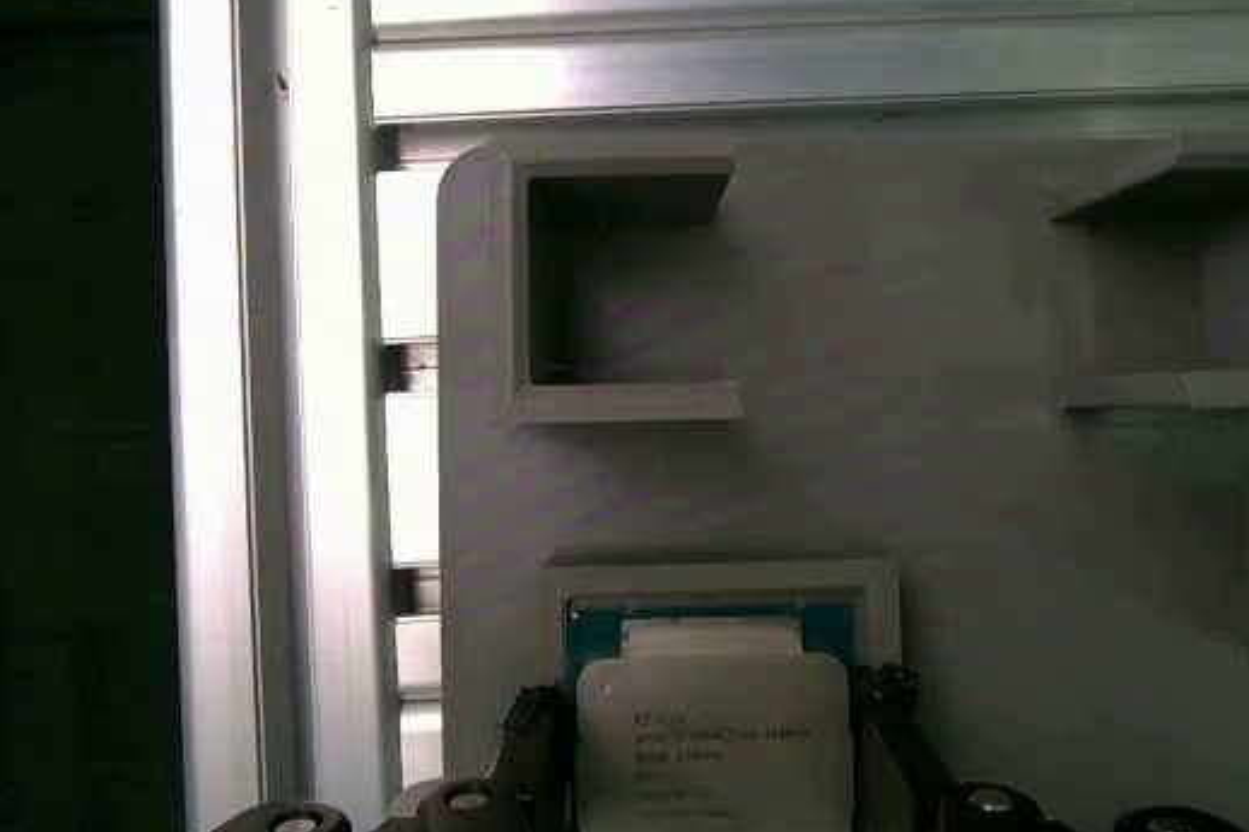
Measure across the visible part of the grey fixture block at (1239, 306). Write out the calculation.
Real size ~ 3.7 cm
Edge pixels: (1235, 141), (1242, 407)
Size in pixels = sqrt((1242 - 1235)**2 + (407 - 141)**2) = 266 px
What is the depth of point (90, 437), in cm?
99.1
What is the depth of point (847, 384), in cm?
16.7
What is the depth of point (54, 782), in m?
0.974
